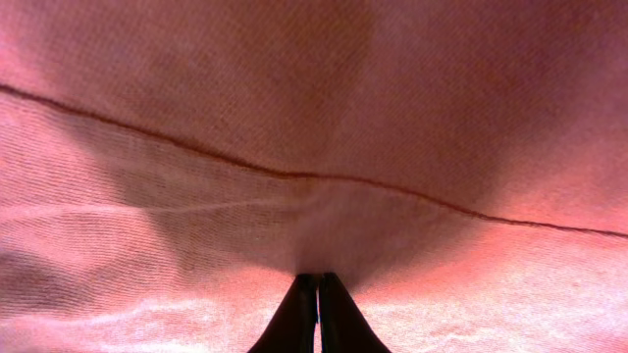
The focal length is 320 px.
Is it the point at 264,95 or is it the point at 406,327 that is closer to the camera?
the point at 264,95

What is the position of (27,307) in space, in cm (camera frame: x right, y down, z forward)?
(-7.7, 3.5, 8.5)

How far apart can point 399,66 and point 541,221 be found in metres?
0.06

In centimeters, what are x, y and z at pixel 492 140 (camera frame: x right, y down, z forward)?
(3.9, -0.8, 7.0)

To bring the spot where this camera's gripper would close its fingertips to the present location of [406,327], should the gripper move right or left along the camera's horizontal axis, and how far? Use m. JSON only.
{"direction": "right", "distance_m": 0.032}

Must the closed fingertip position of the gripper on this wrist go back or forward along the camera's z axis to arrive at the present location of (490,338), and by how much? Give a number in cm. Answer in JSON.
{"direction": "forward", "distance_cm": 2.0}

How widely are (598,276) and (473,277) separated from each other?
3.9 centimetres

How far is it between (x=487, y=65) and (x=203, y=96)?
55 mm

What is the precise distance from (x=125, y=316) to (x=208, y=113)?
6.9 centimetres

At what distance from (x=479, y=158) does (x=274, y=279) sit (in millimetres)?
63

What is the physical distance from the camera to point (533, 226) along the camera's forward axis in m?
0.09

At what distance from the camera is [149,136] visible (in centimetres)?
6.7

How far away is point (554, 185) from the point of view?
0.08 m

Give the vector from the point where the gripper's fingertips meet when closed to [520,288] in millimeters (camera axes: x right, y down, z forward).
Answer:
(65, 1, 4)

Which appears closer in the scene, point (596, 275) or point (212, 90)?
point (212, 90)

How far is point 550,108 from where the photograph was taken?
0.213 ft

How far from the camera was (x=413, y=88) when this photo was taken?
63 mm

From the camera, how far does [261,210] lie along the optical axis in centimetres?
8.0

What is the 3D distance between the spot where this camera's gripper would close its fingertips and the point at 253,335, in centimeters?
2.8

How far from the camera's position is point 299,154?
73 millimetres

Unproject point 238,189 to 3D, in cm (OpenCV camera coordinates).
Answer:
(-1.8, 0.3, 7.6)

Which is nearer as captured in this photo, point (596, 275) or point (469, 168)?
point (469, 168)

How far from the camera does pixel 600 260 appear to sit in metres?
0.09

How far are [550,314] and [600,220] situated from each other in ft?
0.14

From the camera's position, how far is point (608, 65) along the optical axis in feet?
0.20
